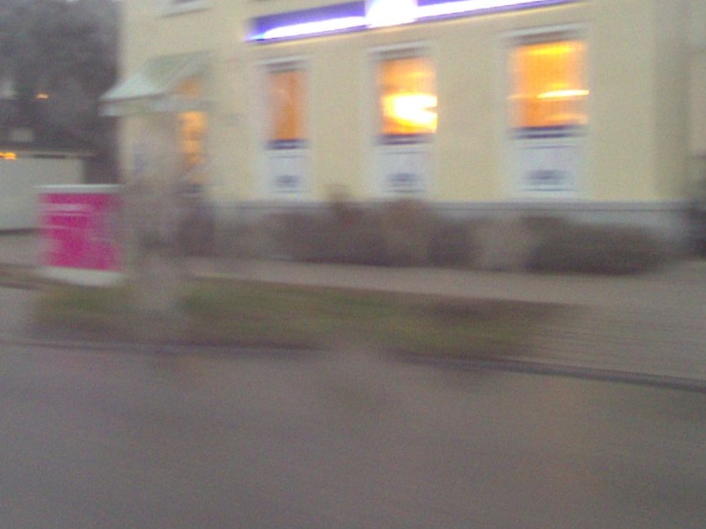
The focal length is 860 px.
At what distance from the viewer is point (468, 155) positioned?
631 inches

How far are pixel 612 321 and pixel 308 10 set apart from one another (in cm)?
1063

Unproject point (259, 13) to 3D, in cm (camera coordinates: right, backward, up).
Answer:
(-199, -1801, 525)

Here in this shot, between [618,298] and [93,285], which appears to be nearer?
[618,298]

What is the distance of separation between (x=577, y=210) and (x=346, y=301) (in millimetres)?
6052

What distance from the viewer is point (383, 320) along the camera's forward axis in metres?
9.60

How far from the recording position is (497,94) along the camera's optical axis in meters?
15.7

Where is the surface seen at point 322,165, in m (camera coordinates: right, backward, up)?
(-0.61, -17.52, 1.95)

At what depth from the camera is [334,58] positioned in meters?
17.2

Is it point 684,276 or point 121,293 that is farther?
point 684,276

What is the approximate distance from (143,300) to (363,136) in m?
7.84

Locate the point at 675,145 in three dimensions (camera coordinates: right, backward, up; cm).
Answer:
(504, -1451, 188)

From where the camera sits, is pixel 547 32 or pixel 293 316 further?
pixel 547 32

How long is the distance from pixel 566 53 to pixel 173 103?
773cm

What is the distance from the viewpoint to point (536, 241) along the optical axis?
1318 cm

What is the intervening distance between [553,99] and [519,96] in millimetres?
1935

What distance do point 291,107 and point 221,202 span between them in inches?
101

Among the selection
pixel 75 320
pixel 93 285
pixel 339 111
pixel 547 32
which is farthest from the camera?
pixel 339 111

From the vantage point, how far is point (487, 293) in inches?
427

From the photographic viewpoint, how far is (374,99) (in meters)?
16.9

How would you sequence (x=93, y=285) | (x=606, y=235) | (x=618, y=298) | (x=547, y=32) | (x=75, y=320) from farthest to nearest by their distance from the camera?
1. (x=547, y=32)
2. (x=606, y=235)
3. (x=93, y=285)
4. (x=618, y=298)
5. (x=75, y=320)

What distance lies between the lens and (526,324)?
29.9ft

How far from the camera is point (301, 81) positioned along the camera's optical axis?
18.1m
